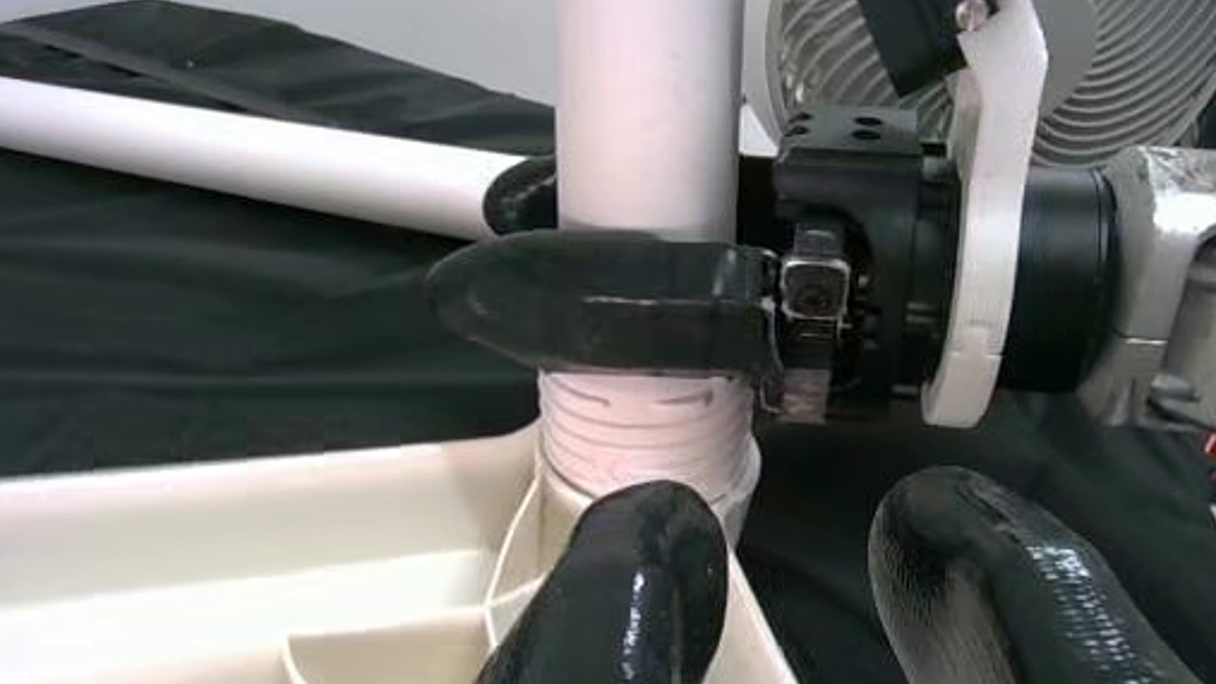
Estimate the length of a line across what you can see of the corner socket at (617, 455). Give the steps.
Physical span ≈ 4.9 cm
Edge pixels: (537, 452), (758, 462)
Span in the image = √((758 − 537)² + (462 − 452)²) = 221 px
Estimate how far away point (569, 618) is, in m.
0.071
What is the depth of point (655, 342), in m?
0.175
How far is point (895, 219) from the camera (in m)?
0.182
